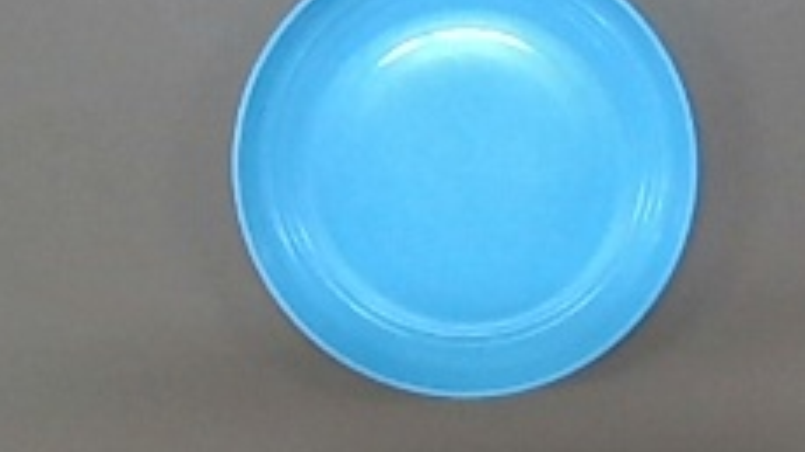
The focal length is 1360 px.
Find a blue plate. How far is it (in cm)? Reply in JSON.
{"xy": [467, 166], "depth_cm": 59.1}
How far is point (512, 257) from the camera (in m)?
0.594
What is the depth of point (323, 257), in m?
0.593
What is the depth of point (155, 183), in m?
0.601
